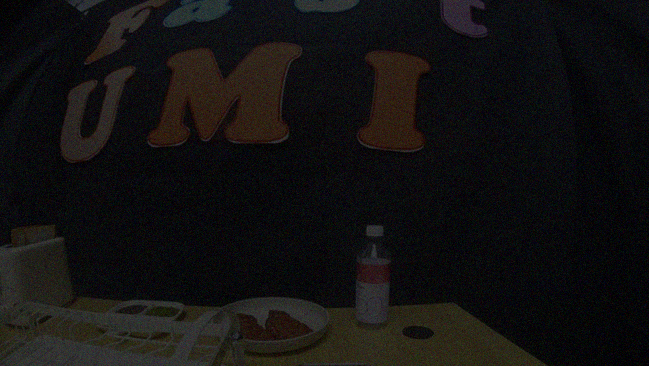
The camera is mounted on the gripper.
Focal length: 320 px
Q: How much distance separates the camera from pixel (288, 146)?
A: 69.1 centimetres
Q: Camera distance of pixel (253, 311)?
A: 52.8 centimetres
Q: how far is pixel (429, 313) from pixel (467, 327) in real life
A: 9.8 centimetres
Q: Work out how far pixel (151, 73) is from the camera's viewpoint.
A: 69.9 centimetres
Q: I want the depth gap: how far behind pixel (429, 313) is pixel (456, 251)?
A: 13.4 centimetres
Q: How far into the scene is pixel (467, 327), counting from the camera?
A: 46.1 centimetres
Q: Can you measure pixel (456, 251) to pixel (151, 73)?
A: 93.1 centimetres
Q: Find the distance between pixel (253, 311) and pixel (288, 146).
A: 39.0 centimetres
